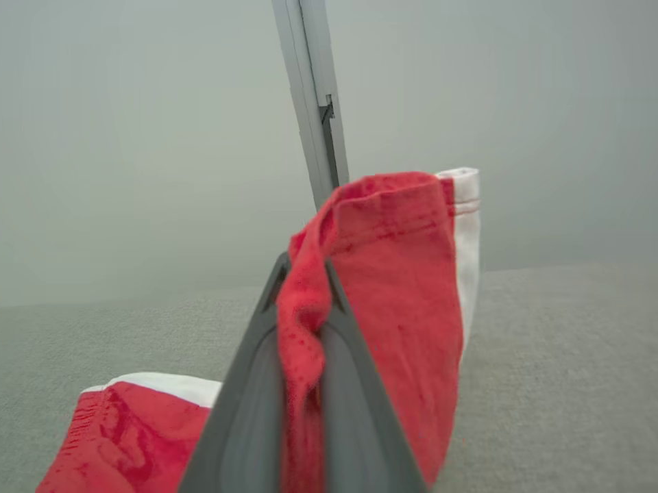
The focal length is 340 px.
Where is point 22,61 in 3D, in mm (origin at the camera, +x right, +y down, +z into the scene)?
(-499, -302, 492)

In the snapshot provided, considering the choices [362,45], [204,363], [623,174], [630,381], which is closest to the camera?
[630,381]

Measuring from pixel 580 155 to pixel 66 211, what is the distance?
2.991 ft

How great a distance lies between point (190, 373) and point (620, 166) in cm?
62.5

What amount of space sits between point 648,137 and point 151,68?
0.725 m

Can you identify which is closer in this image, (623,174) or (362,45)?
(362,45)

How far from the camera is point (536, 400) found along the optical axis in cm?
20.3

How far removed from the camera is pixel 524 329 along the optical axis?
0.831 feet

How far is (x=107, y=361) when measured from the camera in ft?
0.933

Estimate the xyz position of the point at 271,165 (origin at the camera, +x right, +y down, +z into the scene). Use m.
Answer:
(-0.095, -0.135, 0.549)

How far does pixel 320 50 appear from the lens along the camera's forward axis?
456mm

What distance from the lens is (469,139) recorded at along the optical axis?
0.499 m

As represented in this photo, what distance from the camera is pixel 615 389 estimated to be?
0.201m

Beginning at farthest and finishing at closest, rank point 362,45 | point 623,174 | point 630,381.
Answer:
point 623,174
point 362,45
point 630,381

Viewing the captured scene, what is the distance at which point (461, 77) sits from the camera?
457 millimetres

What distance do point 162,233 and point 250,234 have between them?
0.183 meters

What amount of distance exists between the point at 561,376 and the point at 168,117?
0.584m

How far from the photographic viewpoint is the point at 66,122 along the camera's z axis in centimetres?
54.0

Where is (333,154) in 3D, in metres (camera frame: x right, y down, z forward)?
(0.007, -0.148, 0.535)

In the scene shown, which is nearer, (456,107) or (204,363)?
(204,363)

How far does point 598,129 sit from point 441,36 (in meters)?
0.256

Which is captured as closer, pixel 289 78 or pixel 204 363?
pixel 204 363

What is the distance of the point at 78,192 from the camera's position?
61.1cm
